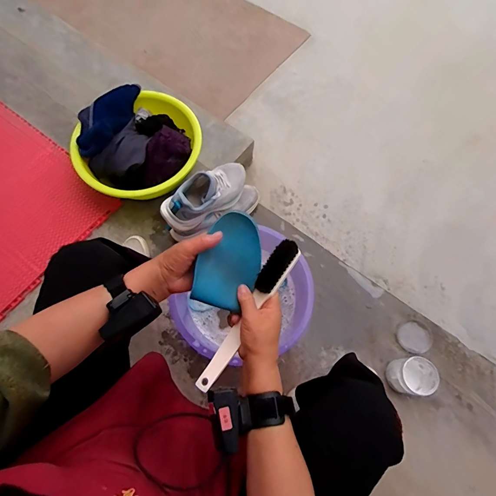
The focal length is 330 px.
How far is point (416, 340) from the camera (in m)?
0.847
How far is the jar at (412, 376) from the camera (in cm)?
78.2
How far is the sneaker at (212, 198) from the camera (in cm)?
83.3
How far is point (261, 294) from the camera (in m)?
0.429
